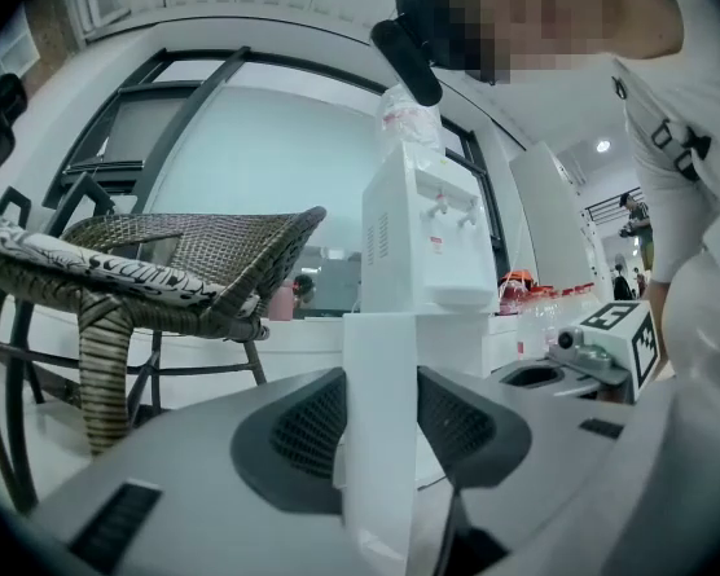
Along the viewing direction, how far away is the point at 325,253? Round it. Around 101 centimeters.
